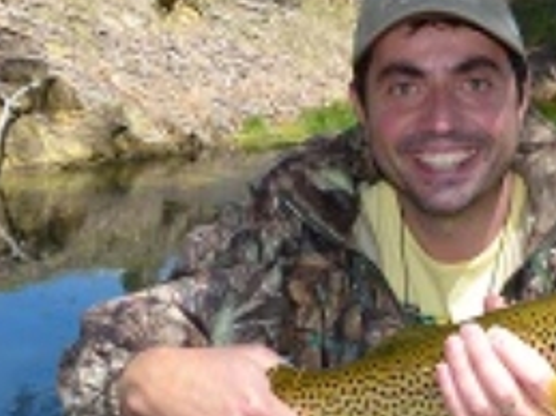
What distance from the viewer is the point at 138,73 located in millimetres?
16618

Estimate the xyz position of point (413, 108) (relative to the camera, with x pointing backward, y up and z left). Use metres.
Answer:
(-3.29, 0.25, -0.34)

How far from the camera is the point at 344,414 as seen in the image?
271cm

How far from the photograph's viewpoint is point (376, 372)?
2669 mm

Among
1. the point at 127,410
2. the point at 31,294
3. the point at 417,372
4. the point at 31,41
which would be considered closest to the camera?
the point at 417,372

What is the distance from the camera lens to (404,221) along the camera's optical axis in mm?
3457

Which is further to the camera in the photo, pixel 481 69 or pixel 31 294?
pixel 31 294

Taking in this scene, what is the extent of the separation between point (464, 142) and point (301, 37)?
59.5 feet

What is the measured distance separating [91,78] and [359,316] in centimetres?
1270

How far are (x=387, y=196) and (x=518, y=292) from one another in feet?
1.51

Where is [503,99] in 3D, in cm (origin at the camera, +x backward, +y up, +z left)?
(-330, 28, -58)

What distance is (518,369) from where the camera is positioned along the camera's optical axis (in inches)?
95.1

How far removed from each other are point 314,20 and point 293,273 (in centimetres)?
1937

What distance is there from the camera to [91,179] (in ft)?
43.6

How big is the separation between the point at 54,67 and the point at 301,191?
1230 centimetres

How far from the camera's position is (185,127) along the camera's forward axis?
15710 mm

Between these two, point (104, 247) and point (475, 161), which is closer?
point (475, 161)

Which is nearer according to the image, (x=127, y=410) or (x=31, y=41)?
(x=127, y=410)

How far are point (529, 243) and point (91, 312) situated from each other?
1117 mm

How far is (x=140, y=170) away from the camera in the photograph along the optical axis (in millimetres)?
13978

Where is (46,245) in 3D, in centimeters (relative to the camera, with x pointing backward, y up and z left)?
(-1023, -30, 177)

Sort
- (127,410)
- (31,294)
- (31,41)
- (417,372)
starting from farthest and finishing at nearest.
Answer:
1. (31,41)
2. (31,294)
3. (127,410)
4. (417,372)

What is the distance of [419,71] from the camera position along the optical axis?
3.32 m
